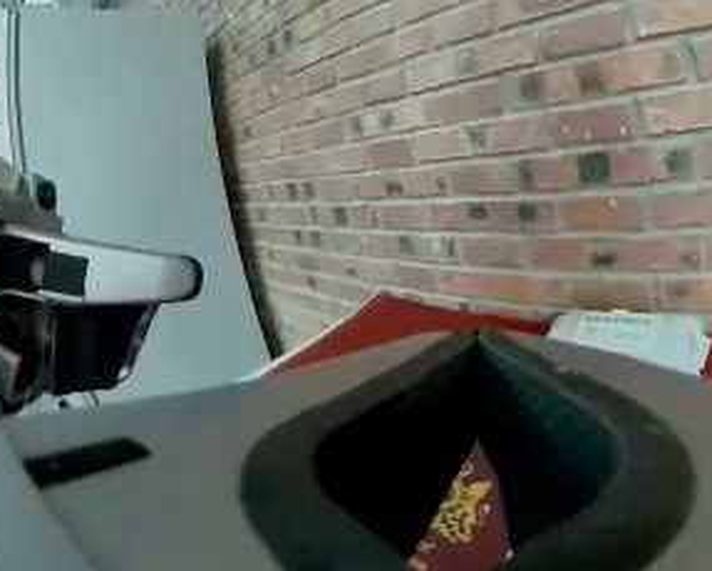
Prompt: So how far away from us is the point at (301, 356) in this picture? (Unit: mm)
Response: 649 mm

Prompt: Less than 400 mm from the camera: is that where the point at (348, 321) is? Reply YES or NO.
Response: NO

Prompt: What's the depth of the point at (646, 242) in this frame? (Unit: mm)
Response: 374 mm

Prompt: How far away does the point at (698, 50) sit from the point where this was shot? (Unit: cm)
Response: 22.8 cm

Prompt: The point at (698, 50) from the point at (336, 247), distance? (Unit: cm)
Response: 77.2 cm

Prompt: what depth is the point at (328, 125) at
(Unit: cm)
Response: 73.6 cm

